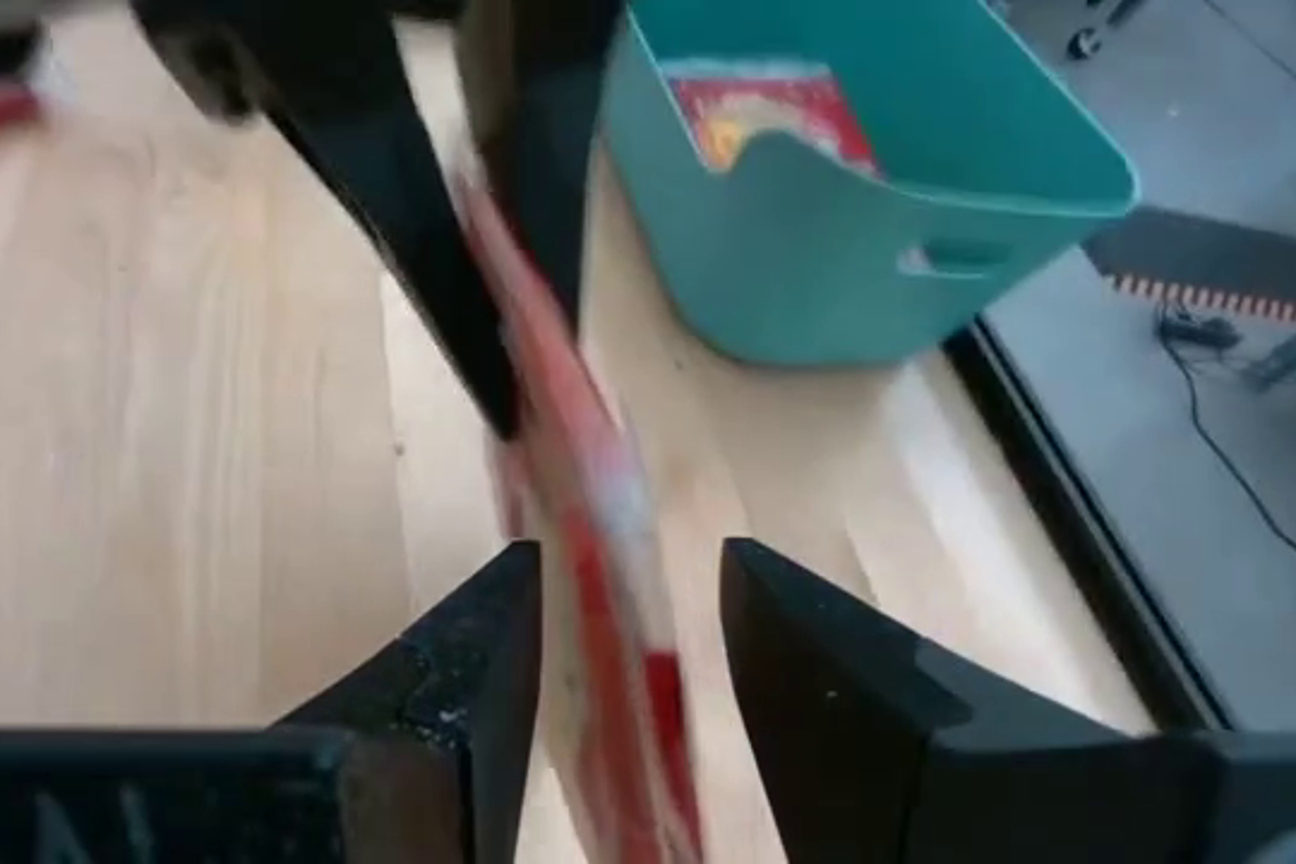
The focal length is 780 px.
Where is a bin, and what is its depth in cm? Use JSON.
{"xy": [781, 236], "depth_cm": 30.3}
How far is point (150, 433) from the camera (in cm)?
26.6
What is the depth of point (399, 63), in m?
0.104
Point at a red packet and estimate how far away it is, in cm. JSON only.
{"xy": [610, 694], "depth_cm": 10.4}
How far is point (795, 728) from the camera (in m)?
0.080
